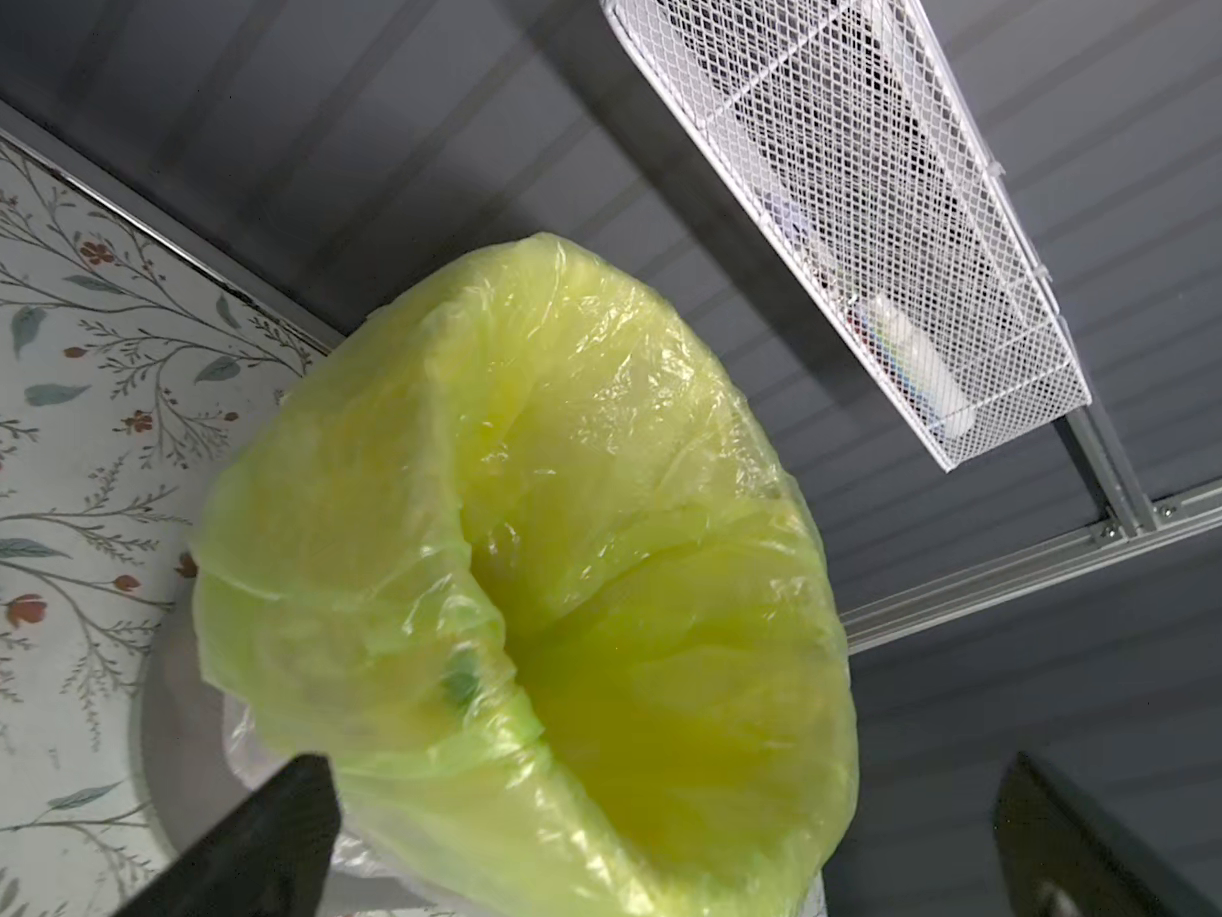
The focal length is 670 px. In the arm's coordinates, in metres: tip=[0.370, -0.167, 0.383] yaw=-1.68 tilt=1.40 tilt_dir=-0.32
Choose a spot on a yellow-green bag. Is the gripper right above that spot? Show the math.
Yellow-green bag: at (514, 591)
Going straight down, the gripper lands: below the image
Gap right in the image ≈ 0.142 m
Gap up in the image ≈ 0.198 m
Image right, in the arm's axes = (cos(yaw), sin(yaw)) = (cos(-1.68), sin(-1.68)) = (-0.109, -0.994)
Image up, in the arm's axes = (-sin(yaw), cos(yaw)) = (0.994, -0.109)
Move = gap right × image right + gap up × image up = 0.142 × (-0.109, -0.994) + 0.198 × (0.994, -0.109) = (0.181, -0.163) m
Target = tip + move = (0.370, -0.167) + (0.181, -0.163) = (0.551, -0.330) m
Length of the move = √(0.181² + (-0.163)²) = 0.244 m
Lined up (within 0.02 m)? 0.244 ≥ 0.02, so no
